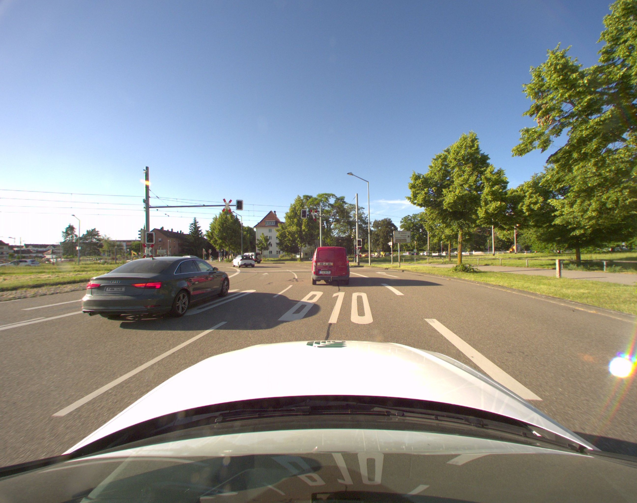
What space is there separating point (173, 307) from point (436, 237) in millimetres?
30673

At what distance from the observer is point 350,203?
58.6 m

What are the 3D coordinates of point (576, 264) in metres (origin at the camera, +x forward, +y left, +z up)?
(15.00, -15.96, -0.92)

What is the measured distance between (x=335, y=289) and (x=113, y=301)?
6.94 metres

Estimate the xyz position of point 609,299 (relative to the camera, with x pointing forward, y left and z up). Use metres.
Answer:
(6.61, -7.96, -1.36)

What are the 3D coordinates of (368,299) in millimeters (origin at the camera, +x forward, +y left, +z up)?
(7522, -1420, -1538)

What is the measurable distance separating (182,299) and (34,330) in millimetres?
2511

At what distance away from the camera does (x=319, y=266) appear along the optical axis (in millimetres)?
10380

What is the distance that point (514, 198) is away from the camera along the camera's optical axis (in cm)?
1399

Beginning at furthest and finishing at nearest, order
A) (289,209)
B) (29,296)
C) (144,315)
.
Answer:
(289,209)
(29,296)
(144,315)

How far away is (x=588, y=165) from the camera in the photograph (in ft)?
23.8

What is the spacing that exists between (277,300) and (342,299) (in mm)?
2038

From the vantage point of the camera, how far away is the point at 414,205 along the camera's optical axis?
1687cm

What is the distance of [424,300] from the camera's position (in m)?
7.36

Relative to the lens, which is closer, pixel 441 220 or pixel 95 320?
pixel 95 320

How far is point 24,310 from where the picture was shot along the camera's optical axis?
6365mm

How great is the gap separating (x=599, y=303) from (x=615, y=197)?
13.5ft

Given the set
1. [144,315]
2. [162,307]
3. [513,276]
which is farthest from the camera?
[513,276]

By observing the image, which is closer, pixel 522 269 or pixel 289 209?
pixel 522 269

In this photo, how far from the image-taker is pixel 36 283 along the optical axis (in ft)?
33.1

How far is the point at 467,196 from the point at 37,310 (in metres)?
18.8

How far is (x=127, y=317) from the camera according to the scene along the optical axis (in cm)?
442

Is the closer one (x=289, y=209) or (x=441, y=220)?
(x=441, y=220)
